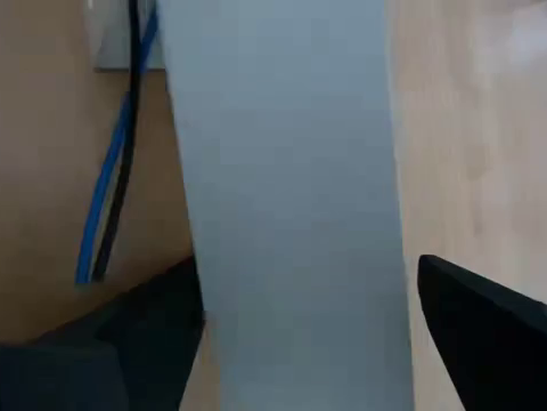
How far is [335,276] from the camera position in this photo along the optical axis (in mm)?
85

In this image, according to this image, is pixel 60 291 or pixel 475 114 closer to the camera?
pixel 60 291

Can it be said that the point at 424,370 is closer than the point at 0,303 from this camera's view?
No

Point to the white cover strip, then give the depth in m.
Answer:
(286, 194), 0.082 m

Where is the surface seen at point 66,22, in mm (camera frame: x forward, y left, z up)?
(98, 55, 48)

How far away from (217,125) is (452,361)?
7.7 cm

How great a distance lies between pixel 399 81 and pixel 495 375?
0.448 ft

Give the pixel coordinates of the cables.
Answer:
[124, 172]

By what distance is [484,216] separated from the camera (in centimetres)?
20.4

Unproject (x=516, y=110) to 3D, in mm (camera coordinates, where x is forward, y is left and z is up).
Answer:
(237, -159, 62)

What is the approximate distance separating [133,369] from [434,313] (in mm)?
72

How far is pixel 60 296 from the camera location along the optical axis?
0.305 ft

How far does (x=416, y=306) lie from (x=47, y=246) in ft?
0.480

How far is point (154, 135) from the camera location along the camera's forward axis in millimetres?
108

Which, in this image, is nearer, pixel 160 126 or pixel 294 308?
pixel 294 308

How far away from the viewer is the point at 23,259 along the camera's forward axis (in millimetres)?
89

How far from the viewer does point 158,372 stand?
0.245ft

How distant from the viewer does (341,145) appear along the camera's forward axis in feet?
0.265

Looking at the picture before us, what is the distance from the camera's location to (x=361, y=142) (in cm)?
8.1
